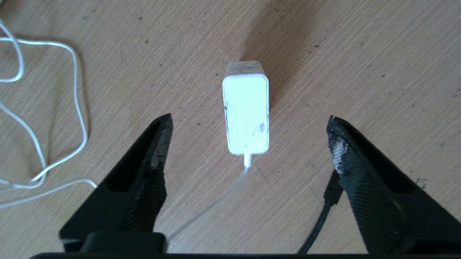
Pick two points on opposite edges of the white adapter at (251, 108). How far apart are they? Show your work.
True span ≈ 2.8 cm
Edges: (224, 109), (268, 108)
Apparent span = sqrt((268 - 224)^2 + (109 - 108)^2) = 44 px
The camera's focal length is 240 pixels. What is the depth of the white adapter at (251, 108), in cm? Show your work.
Depth = focal length * true span / apparent span = 240 * 2.8 / 44 = 15.3 cm
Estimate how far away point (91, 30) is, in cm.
19.9
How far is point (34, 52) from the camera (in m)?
0.206
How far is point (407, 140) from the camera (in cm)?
19.7
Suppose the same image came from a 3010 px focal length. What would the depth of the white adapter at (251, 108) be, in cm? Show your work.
Depth = focal length * true span / apparent span = 3010 * 2.8 / 44 = 191.5 cm
